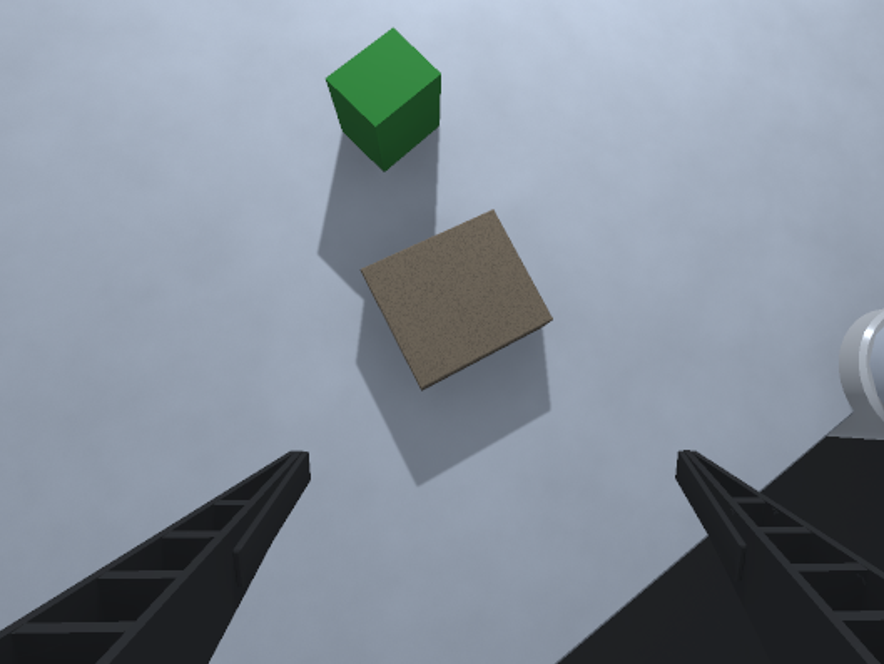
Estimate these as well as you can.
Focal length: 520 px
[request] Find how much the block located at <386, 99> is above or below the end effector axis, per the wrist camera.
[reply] 11.1 cm up
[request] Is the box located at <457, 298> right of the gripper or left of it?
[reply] left
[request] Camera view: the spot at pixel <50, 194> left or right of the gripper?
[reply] left
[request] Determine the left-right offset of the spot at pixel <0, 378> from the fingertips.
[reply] 25.7 cm left
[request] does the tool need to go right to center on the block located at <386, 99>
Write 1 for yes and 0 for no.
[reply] 0
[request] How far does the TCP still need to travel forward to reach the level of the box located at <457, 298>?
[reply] about 16.0 cm
